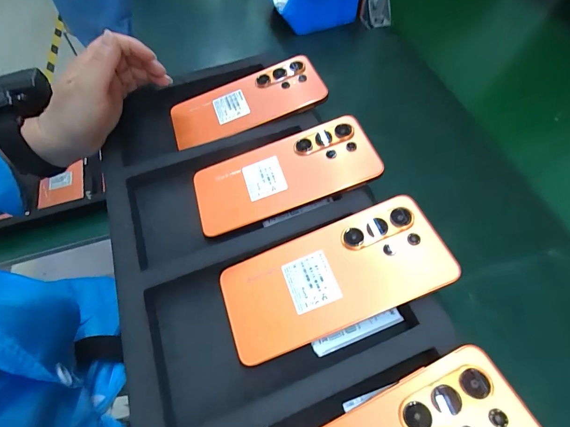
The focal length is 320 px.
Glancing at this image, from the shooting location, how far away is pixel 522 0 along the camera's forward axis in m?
1.063

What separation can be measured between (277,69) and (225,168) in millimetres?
139

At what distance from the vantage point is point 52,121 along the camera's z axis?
0.277 meters

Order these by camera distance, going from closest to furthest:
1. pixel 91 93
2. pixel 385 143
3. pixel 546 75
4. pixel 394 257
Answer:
1. pixel 394 257
2. pixel 91 93
3. pixel 385 143
4. pixel 546 75

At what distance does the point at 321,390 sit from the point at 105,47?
1.054 feet

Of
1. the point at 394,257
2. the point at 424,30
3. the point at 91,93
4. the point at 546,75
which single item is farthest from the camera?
the point at 546,75

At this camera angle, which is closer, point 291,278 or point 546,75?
point 291,278

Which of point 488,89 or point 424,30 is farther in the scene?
point 488,89

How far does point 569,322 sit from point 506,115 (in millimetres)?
1477

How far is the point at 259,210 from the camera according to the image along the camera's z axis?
11.23 inches

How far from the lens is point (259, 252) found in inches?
10.25

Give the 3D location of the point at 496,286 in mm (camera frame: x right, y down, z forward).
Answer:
(178, 62, 268)

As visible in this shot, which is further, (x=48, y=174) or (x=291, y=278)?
(x=48, y=174)

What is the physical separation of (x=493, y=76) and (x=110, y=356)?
160.8cm

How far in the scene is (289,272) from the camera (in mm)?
249

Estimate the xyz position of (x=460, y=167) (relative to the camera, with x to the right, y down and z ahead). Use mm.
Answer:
(188, -49, 337)

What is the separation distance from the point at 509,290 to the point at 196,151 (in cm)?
30.8

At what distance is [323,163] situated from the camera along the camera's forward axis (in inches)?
11.49

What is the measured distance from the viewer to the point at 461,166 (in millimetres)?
336

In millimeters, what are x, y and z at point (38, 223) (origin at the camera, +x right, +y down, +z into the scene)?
(-433, 17, 553)

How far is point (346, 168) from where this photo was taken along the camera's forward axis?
0.282 metres

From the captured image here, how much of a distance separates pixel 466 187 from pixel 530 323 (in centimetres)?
13.8

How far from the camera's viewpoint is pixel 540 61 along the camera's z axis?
123.0 cm
